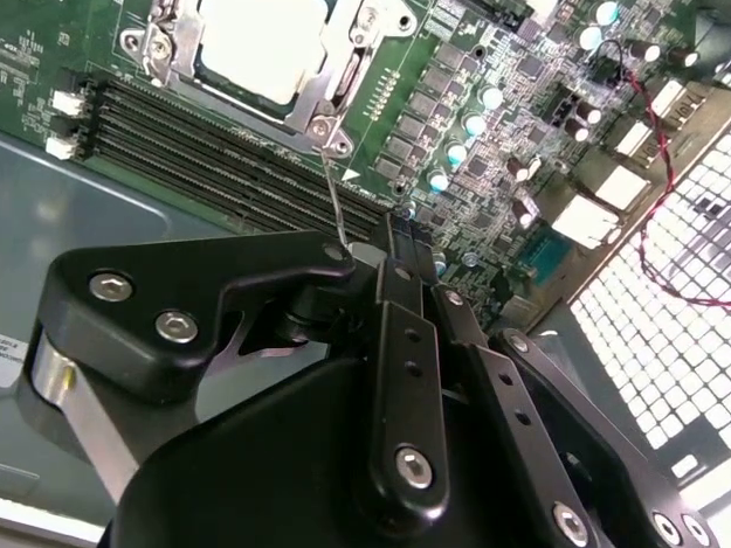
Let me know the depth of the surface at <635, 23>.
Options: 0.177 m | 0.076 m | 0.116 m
0.177 m
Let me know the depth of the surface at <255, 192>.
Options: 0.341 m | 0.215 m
0.215 m
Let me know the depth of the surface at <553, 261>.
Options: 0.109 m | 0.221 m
0.221 m
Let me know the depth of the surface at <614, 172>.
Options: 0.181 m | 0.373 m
0.181 m
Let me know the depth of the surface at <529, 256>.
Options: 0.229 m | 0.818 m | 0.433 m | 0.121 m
0.229 m
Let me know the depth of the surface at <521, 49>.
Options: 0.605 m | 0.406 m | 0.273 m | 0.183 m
0.183 m
